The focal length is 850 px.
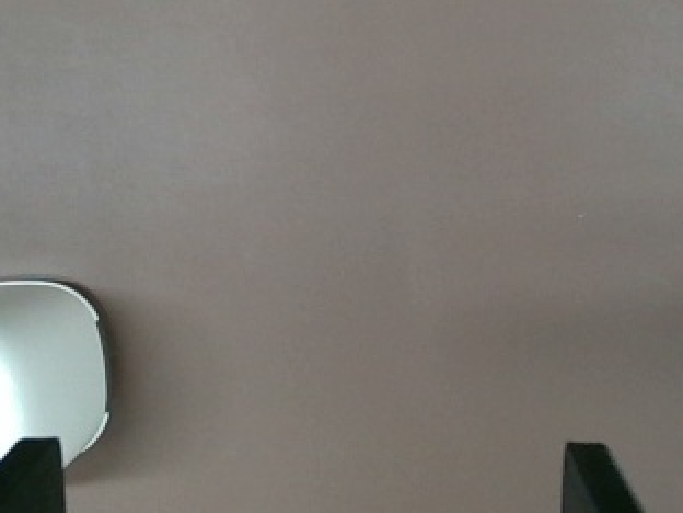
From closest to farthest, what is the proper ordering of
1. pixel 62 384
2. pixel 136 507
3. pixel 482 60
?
pixel 62 384
pixel 482 60
pixel 136 507

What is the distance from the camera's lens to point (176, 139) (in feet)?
2.12

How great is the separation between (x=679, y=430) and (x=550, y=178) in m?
0.22

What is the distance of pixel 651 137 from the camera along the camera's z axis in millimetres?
637

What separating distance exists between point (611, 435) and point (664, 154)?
0.22 m

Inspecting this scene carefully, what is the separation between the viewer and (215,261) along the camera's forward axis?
2.155 ft

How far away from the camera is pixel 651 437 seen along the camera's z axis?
662 millimetres

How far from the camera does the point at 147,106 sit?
0.65 meters

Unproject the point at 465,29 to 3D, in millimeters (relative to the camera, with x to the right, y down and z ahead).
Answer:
(94, -173, 632)

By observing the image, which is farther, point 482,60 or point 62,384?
point 482,60

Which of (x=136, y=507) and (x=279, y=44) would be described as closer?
(x=279, y=44)

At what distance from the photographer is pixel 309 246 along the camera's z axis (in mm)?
653

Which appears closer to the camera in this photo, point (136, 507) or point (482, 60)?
point (482, 60)

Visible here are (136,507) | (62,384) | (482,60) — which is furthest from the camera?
(136,507)

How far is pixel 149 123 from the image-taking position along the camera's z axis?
2.122 feet

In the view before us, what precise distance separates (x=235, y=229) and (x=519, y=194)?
8.63 inches

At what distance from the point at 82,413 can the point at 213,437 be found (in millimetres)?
105

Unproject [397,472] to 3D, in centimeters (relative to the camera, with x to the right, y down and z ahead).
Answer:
(4.3, 16.4, 67.1)

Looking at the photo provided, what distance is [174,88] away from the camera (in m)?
0.64

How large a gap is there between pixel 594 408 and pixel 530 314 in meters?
0.09

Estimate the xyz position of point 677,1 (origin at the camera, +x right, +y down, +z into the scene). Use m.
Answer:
(0.257, -0.195, 0.625)

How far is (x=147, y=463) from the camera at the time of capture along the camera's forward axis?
2.217 ft

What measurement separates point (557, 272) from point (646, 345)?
3.51 inches
